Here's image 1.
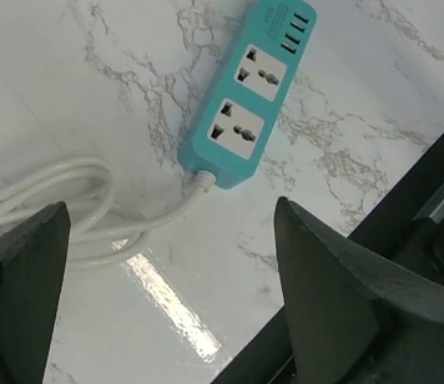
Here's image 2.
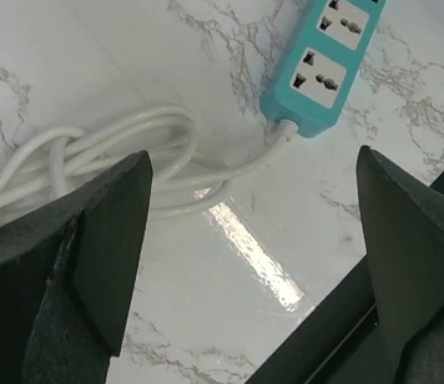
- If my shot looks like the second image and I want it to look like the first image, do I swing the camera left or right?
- Right.
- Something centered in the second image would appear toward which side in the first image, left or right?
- Left.
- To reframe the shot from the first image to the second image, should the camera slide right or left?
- Left.
